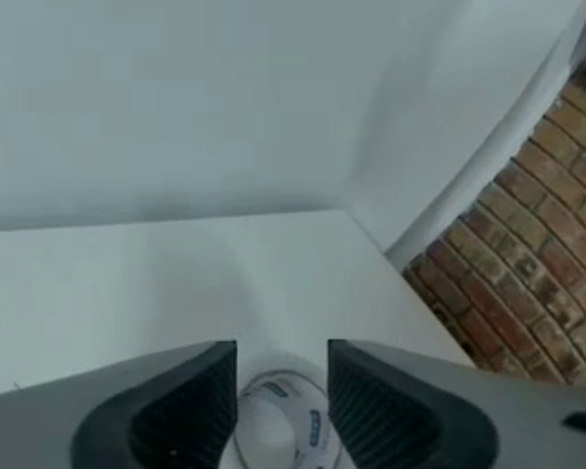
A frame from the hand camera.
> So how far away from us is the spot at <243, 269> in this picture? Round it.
It's 34 centimetres away.
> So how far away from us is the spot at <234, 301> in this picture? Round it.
It's 30 centimetres away.
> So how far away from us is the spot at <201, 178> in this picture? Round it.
It's 34 centimetres away.
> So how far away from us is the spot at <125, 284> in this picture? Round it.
It's 25 centimetres away.
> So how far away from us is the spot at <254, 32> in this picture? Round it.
It's 23 centimetres away.
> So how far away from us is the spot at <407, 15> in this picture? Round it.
It's 30 centimetres away.
